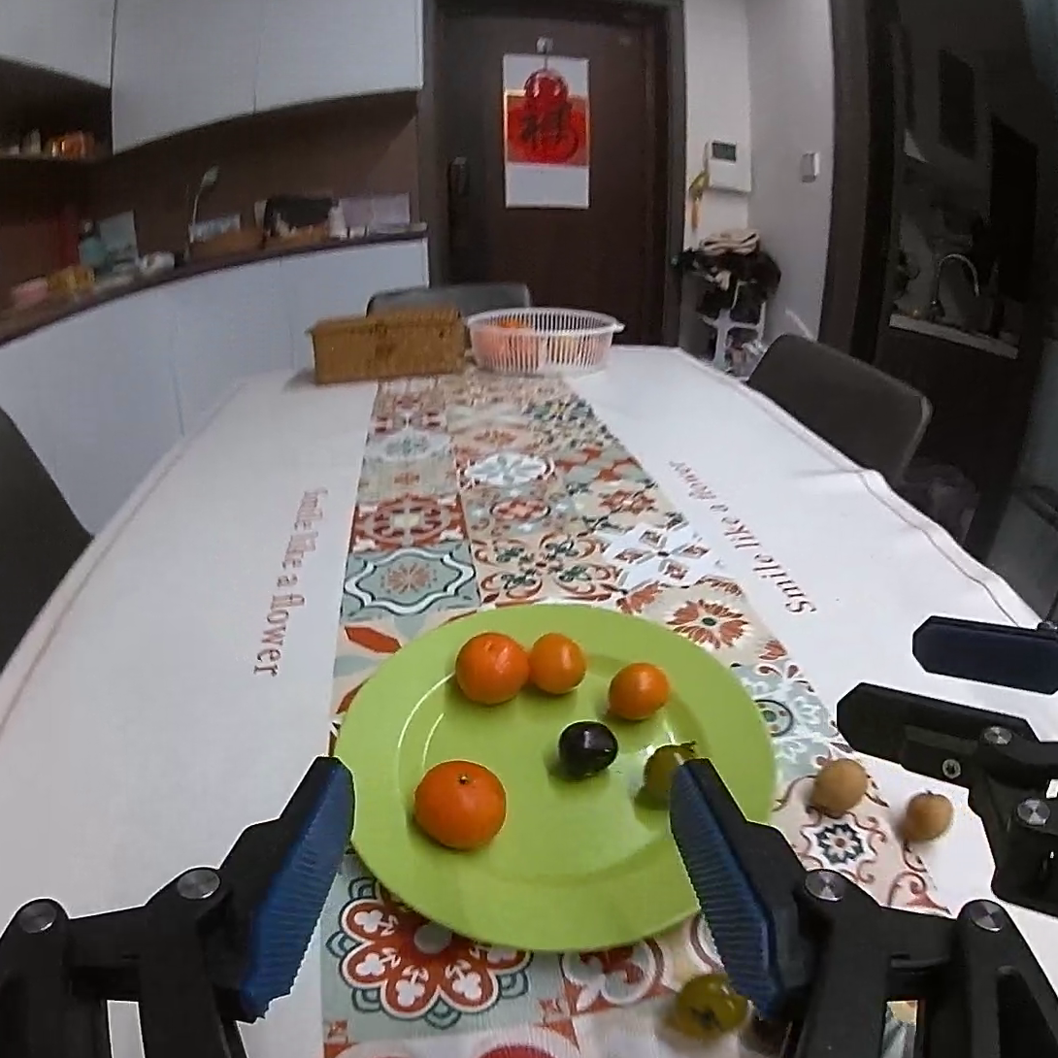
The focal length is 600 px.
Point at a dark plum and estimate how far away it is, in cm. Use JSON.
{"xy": [586, 750], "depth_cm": 27.8}
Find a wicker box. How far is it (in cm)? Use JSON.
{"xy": [386, 343], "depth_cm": 88.5}
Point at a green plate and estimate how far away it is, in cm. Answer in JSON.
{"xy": [546, 887], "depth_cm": 23.4}
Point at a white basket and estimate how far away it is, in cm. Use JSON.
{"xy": [542, 338], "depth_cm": 86.7}
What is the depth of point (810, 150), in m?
1.346
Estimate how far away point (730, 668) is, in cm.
35.6
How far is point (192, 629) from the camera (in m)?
0.397
